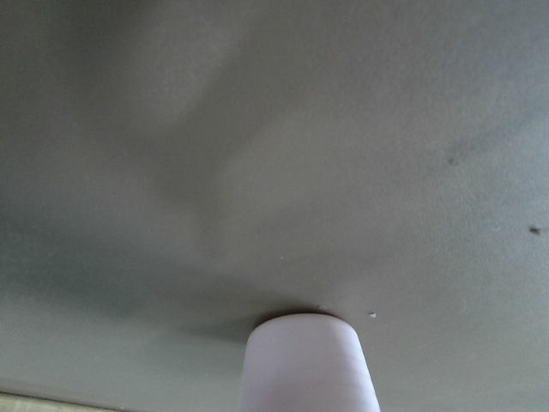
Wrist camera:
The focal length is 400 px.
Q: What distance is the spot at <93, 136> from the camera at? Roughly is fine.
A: About 109 mm.
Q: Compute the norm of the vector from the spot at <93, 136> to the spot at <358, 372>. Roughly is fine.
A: About 147 mm.
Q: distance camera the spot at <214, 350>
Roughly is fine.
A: About 229 mm.
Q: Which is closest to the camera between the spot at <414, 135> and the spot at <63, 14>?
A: The spot at <63, 14>.
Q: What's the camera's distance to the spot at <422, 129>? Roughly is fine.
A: About 109 mm.
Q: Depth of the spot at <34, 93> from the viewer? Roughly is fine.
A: About 98 mm.
